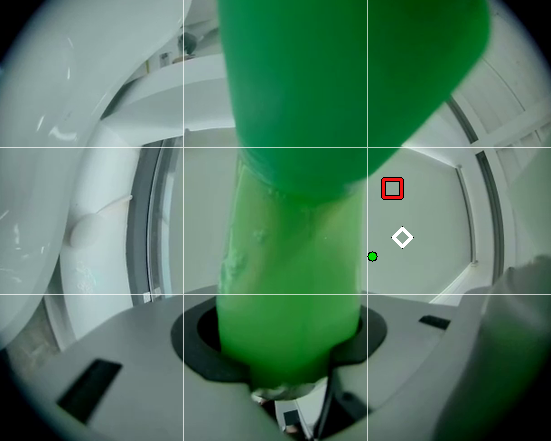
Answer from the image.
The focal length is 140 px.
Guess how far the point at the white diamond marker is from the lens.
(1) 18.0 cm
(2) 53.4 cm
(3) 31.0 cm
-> (3) 31.0 cm
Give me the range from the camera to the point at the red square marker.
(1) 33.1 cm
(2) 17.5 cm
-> (1) 33.1 cm
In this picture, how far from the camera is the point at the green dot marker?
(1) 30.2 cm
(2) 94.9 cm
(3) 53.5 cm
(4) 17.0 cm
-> (1) 30.2 cm
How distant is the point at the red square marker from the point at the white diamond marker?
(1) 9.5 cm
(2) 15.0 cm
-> (2) 15.0 cm
